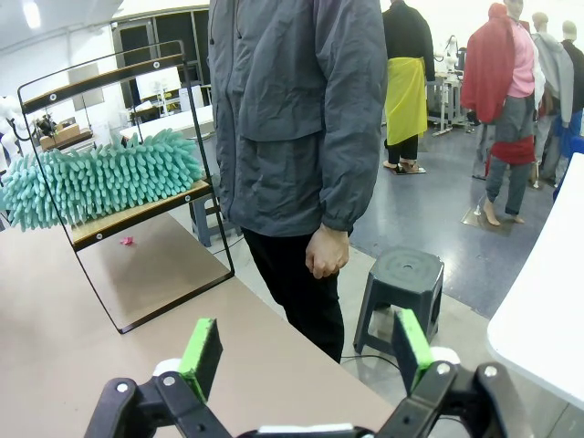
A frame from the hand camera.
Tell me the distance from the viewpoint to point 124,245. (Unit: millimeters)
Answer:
~649 millimeters
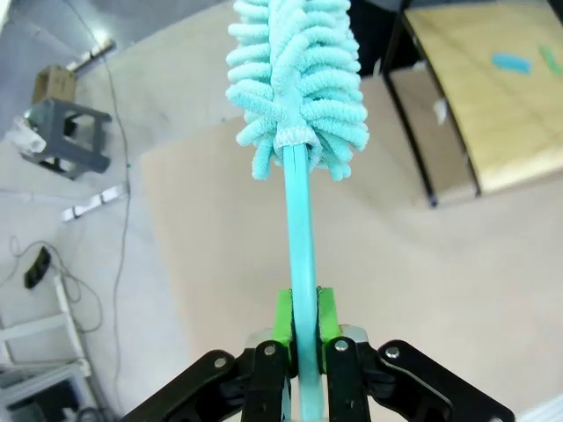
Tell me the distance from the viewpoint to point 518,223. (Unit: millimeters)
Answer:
~377 millimeters
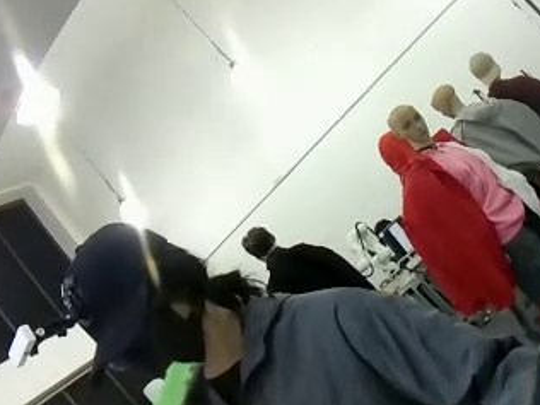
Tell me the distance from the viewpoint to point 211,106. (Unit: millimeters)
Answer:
~6022 millimeters
